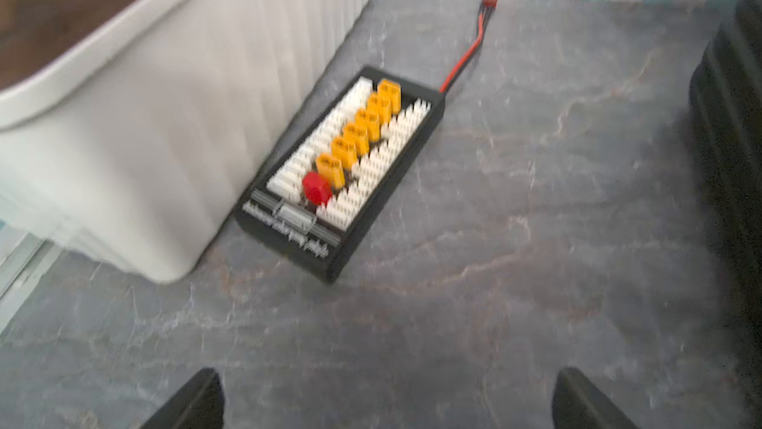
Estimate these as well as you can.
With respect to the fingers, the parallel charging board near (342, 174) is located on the left.
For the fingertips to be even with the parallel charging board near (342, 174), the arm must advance 15cm.
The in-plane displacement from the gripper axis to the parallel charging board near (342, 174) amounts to 2cm left and 2cm down.
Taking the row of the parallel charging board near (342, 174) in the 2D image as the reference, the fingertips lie below it.
